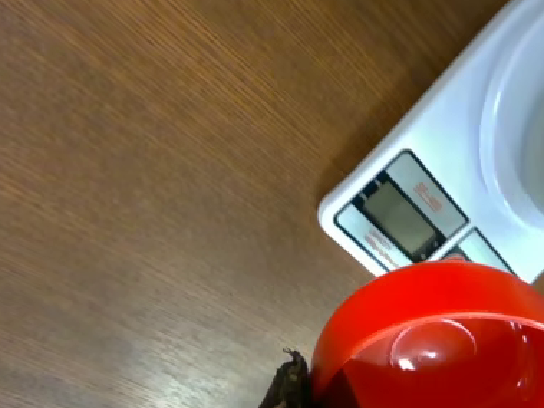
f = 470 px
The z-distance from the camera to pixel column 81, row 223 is 23.1 cm.
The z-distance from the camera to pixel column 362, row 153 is 25.8 cm.
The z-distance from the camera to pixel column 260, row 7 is 22.2 cm.
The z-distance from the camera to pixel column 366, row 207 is 24.9 cm.
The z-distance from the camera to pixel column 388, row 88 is 25.0 cm.
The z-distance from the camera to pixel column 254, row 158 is 24.4 cm.
